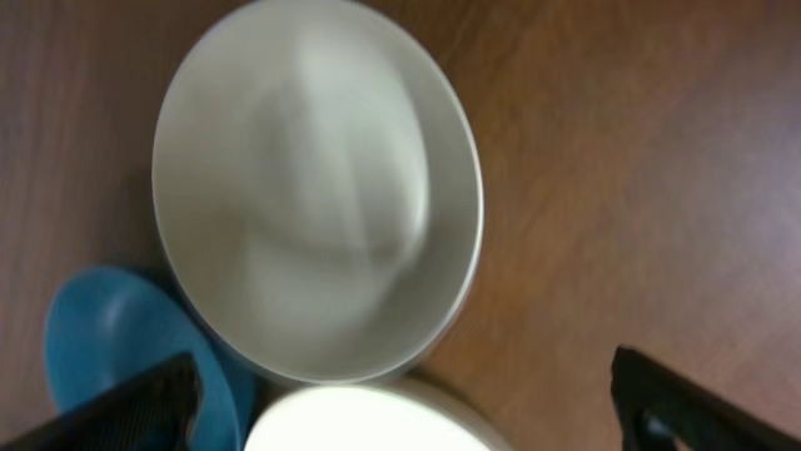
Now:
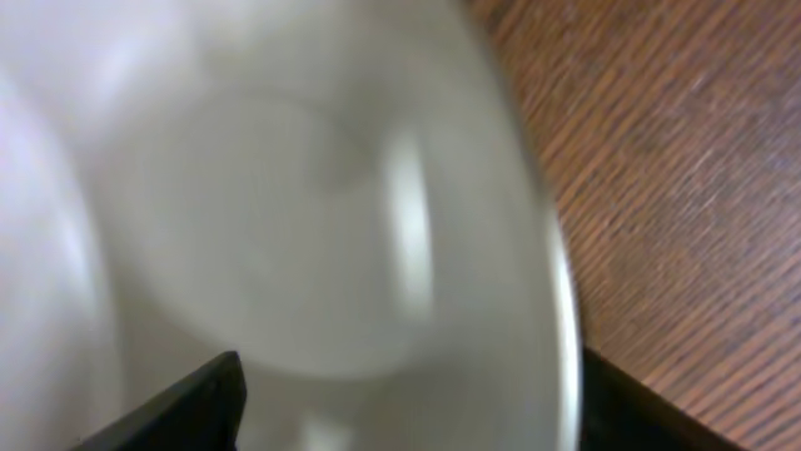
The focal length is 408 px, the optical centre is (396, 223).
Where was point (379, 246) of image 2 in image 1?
[401, 174]
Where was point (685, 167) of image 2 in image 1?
[526, 122]
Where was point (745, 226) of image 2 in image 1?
[548, 142]
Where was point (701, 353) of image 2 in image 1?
[540, 196]
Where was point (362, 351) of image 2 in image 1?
[395, 230]
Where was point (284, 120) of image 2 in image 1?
[347, 116]
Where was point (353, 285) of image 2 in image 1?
[388, 196]
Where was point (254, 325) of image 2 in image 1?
[333, 228]
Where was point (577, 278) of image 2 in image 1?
[491, 173]
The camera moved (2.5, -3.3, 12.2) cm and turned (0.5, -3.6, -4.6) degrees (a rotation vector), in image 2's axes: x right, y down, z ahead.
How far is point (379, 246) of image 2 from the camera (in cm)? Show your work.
Match in image 1: (401, 174)
Lens distortion: small
Corrected for the turn = (401, 174) rotated by (-0.5, 3.6, 4.6) degrees = (430, 179)
Disparity in y = 179 - 246 = -67 px
Pixels from centre = 179 - 223 = -44 px
Depth = (focal length * move down - pixels from centre * move ahead) / disparity = (408 * (-3.3) - (-44) * 12.2) / (-67) = (-1346.4 - (-536.8)) / (-67) = -809.6 / (-67) = 12.1 cm
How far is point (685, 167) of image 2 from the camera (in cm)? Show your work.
Match in image 1: (526, 122)
Lens distortion: small
Corrected for the turn = (526, 122) rotated by (-0.5, 3.6, 4.6) degrees = (562, 135)
Disparity in x = 562 - 685 = -123 px
Pixels from centre = 562 - 396 = 166 px
Depth = (focal length * move right - pixels from centre * move ahead) / disparity = (408 * 2.5 - 166 * 12.2) / (-123) = (1020 - 2025.2) / (-123) = -1005.2 / (-123) = 8.2 cm
